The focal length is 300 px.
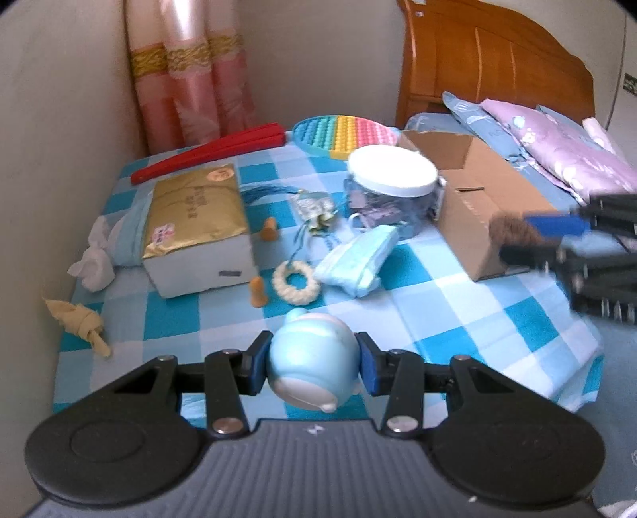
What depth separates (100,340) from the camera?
0.681 ft

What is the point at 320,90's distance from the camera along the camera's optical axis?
1.091 metres

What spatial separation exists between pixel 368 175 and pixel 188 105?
44.7 centimetres

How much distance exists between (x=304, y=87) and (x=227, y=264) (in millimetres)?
1104

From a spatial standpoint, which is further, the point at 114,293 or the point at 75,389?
the point at 114,293

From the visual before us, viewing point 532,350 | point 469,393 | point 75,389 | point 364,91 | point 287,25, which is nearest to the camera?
point 469,393

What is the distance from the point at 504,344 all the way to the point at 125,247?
0.394 meters

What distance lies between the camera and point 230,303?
259 millimetres

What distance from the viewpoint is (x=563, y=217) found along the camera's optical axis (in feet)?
0.562

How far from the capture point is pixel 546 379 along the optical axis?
0.195 metres

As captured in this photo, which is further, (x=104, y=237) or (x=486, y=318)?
(x=104, y=237)

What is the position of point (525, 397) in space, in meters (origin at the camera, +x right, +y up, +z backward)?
(0.057, -0.035, -0.060)

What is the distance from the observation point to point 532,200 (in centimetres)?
29.6

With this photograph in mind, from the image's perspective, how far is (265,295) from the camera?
10.04 inches

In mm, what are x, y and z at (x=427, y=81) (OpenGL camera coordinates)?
(456, 756, -968)

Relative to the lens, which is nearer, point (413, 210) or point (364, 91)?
point (413, 210)

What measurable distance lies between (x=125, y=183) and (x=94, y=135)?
0.106 metres

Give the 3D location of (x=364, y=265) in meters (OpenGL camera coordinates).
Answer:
(0.040, 0.002, -0.245)

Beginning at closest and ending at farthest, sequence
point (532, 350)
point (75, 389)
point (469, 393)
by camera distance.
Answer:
1. point (469, 393)
2. point (75, 389)
3. point (532, 350)

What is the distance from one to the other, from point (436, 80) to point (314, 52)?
1.680 ft

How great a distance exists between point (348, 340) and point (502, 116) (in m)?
1.119

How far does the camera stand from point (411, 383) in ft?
0.258

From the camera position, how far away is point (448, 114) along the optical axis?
1.055 metres
